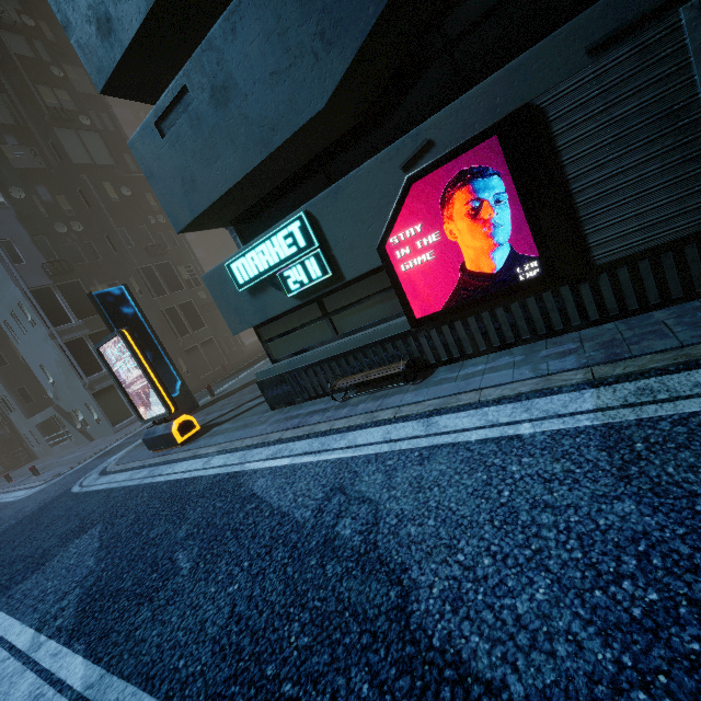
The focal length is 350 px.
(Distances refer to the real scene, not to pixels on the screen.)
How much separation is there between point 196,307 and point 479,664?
88.0 ft

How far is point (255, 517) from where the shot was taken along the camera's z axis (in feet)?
14.1

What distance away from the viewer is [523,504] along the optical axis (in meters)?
2.70

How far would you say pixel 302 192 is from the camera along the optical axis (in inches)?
294

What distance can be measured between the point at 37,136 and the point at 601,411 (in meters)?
30.5

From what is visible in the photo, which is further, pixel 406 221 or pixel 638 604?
pixel 406 221

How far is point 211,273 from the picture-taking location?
766 cm

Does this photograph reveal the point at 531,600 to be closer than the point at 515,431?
Yes

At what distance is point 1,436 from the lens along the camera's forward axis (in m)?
28.4

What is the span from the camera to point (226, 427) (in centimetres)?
899

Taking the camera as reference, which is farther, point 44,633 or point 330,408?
point 330,408

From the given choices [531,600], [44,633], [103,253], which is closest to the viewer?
[531,600]

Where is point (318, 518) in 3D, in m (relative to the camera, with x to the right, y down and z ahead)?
(-0.34, 1.78, 3.71)

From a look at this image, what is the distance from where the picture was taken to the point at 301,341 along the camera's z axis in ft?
25.5

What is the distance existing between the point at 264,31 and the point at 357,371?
18.6ft

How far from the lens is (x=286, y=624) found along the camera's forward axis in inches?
104

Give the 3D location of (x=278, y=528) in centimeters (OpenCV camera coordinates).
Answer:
(-79, 197, 387)

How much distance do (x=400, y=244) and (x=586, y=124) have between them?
2655 mm

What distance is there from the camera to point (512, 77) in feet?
13.9

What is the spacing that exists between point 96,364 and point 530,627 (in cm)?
2314

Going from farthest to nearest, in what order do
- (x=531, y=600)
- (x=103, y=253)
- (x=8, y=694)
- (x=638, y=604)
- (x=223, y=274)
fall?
(x=103, y=253), (x=223, y=274), (x=8, y=694), (x=531, y=600), (x=638, y=604)

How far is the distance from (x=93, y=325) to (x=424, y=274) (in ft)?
69.0

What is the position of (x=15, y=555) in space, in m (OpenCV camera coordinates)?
(-6.87, 4.22, 7.20)
